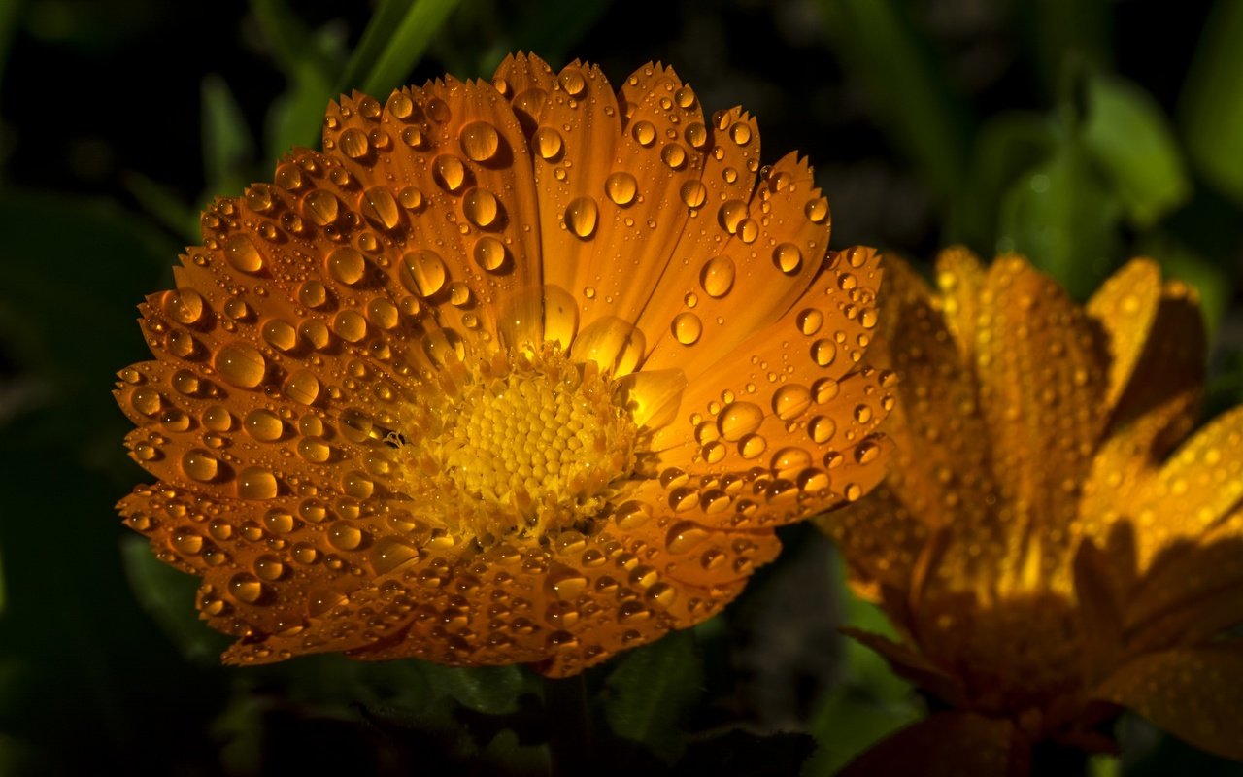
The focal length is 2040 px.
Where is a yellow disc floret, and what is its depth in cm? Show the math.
Pixel: (523, 447)
Edge pixels: (409, 469), (633, 422)
Apparent size = sqrt((633 - 409)^2 + (469 - 422)^2) = 229 px
Real size ≈ 1.7 cm
Depth = focal length * real size / apparent size = 2040 * 1.7 / 229 = 15.1 cm
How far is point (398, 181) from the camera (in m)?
0.136
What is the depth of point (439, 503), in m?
0.142
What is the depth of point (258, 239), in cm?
13.2
